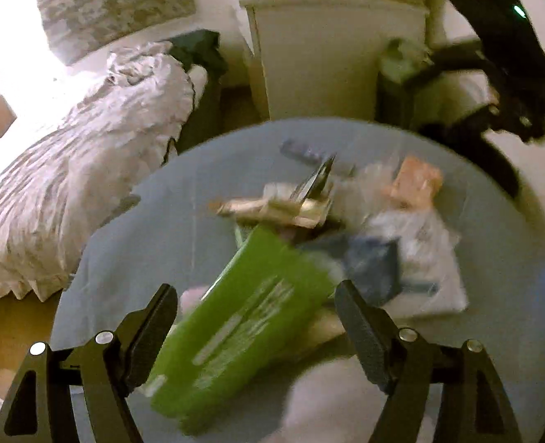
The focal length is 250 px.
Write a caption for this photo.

A gripper hovers over a pile of colourful packets on a grey table.

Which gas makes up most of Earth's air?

Nitrogen

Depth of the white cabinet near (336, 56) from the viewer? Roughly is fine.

The depth is 61 centimeters.

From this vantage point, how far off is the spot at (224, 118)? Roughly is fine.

Approximately 148 centimeters.

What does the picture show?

It shows a blurry view past black gripper fingers of a grey table heaped with packets and other small items, with a bed and a pale cabinet behind.

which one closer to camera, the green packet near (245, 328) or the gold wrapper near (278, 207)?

The green packet, by the look of it.

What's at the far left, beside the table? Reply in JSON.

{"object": "bed with rumpled white bedding"}

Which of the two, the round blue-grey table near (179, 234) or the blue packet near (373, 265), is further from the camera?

The round blue-grey table lies farther out.

